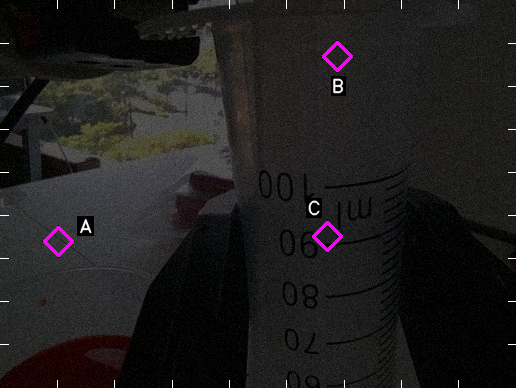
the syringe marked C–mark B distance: 1.2 inches
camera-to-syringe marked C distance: 2.8 inches
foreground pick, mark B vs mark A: Mark B
